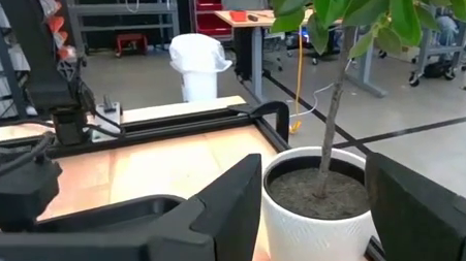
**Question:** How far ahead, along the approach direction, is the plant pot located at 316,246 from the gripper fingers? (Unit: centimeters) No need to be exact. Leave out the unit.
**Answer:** 14

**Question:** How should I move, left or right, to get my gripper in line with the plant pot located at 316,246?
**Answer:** right

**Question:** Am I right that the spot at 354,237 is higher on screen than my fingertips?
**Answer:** no

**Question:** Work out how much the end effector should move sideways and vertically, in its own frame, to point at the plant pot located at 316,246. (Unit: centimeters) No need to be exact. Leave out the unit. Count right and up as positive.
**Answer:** [2, -17]

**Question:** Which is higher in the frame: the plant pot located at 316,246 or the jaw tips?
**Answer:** the jaw tips

